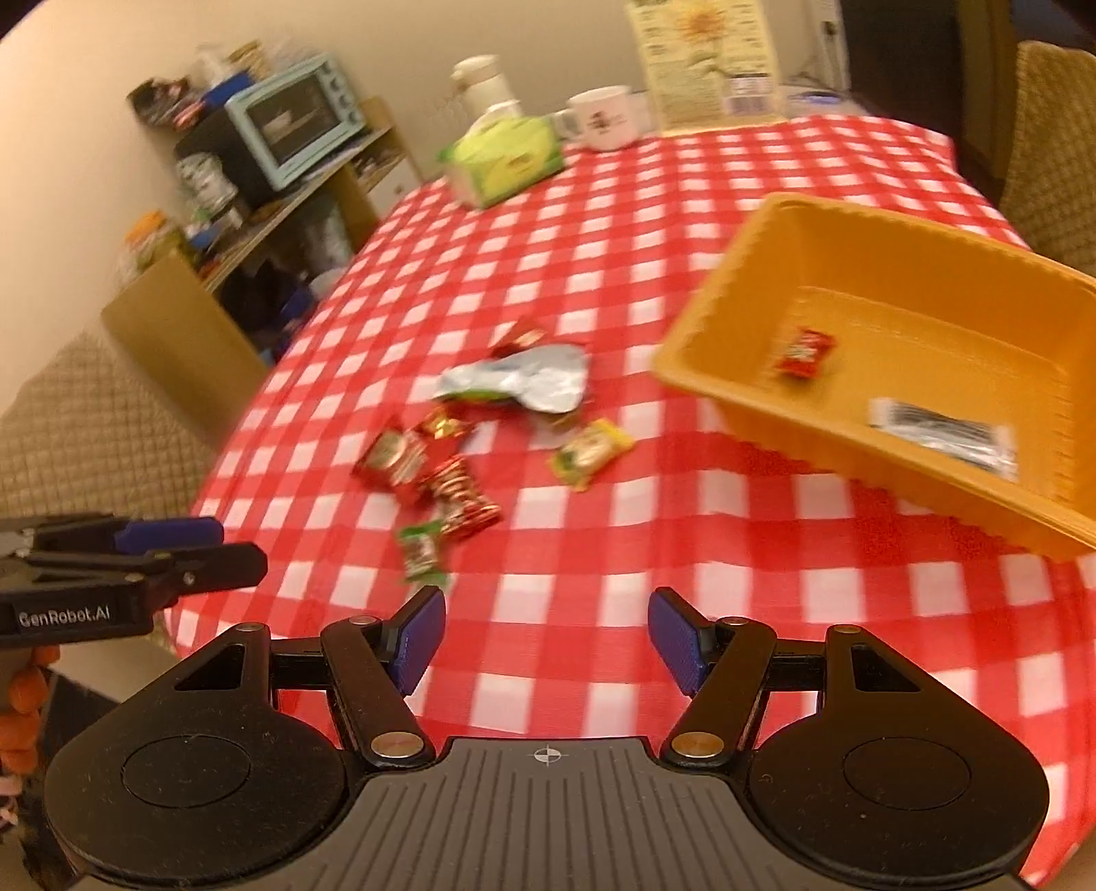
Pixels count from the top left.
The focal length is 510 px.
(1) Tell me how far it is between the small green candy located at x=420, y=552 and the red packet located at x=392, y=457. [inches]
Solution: About 2.7 in apart.
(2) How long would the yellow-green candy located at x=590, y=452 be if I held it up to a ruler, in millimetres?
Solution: close to 47 mm
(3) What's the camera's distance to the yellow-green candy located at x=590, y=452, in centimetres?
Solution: Approximately 28.5 cm.
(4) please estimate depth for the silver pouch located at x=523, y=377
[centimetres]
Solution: It's about 31.9 cm away.
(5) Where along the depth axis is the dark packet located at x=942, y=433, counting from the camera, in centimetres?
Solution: Around 20.4 cm.
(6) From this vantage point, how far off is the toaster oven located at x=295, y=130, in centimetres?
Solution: About 100.9 cm.
